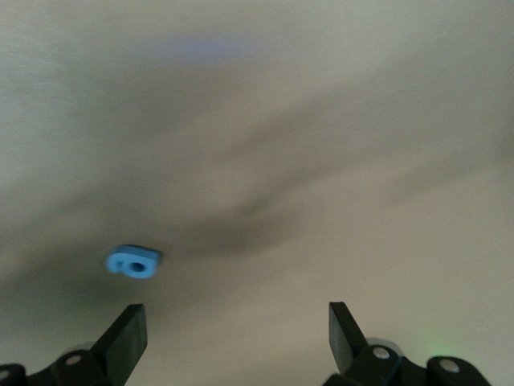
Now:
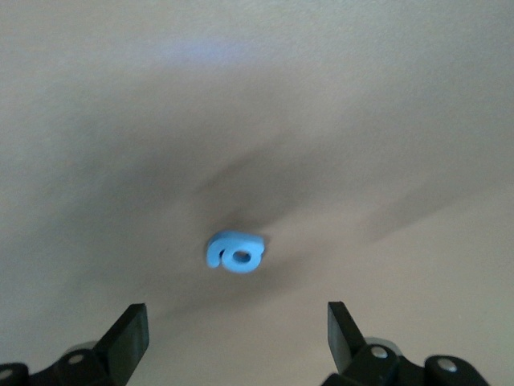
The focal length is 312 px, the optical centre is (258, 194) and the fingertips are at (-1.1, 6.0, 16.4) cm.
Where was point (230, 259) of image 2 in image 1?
[127, 268]
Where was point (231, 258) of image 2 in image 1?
[128, 268]
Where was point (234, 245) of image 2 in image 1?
[129, 259]
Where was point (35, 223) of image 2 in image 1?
out of view
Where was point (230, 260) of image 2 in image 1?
[128, 269]
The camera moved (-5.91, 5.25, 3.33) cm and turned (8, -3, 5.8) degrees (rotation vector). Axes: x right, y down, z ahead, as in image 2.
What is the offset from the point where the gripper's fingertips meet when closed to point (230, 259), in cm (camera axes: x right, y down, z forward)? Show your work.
Same point in image 1: (127, 268)
Lens distortion: small
With the camera's turn undone = (127, 268) rotated by (-8, 3, -5.8) degrees = (151, 326)
Shift in x = 151 - 230 = -79 px
Pixels from centre = 151 - 258 = -107 px
Depth = (focal length · move right - pixels from centre · move ahead) / shift = (312 · (-5.91) - (-107) · 3.33) / (-79) = (-1843.92 - (-356.31)) / (-79) = -1487.61 / (-79) = 18.8 cm
Right of the camera = (x - centre x) · depth / focal length = (230 - 258) · 18.8 / 312 = -1.7 cm
Down from the camera = (y - centre y) · depth / focal length = (259 - 194) · 18.8 / 312 = 3.9 cm
Offset = (right, down, depth) - fingertips = (-1.7, 3.9, 18.8) - (-1.1, 6.0, 16.4) = (-0.6, -2.1, 2.4) cm
Between the fingers? no
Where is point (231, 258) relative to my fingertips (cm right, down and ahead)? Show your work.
Same point in image 1: (128, 268)
Lens distortion: small
With the camera's turn undone = (128, 268) rotated by (-8, 3, -5.8) degrees = (152, 326)
Shift in x = 152 - 231 = -79 px
Pixels from centre = 152 - 258 = -106 px
Depth = (focal length · move right - pixels from centre · move ahead) / shift = (312 · (-5.91) - (-106) · 3.33) / (-79) = (-1843.92 - (-352.98)) / (-79) = -1490.94 / (-79) = 18.9 cm
Right of the camera = (x - centre x) · depth / focal length = (231 - 258) · 18.9 / 312 = -1.6 cm
Down from the camera = (y - centre y) · depth / focal length = (258 - 194) · 18.9 / 312 = 3.9 cm
Offset = (right, down, depth) - fingertips = (-1.6, 3.9, 18.9) - (-1.1, 6.0, 16.4) = (-0.5, -2.1, 2.5) cm
Between the fingers? no
